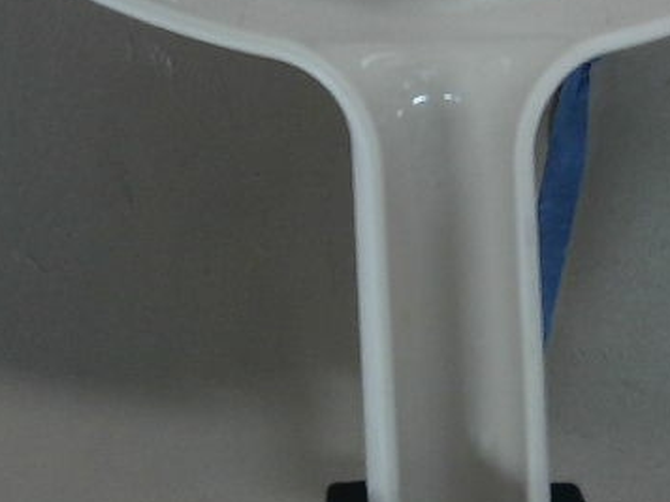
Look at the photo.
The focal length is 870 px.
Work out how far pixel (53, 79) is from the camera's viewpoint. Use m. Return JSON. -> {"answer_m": 0.203}
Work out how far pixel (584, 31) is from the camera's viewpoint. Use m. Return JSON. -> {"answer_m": 0.159}
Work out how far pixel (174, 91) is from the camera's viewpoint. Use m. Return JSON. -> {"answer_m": 0.205}
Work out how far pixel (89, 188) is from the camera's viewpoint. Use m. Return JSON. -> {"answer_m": 0.208}
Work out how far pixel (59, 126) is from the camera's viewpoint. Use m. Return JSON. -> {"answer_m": 0.205}
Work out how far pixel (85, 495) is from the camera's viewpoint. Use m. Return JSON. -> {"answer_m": 0.222}
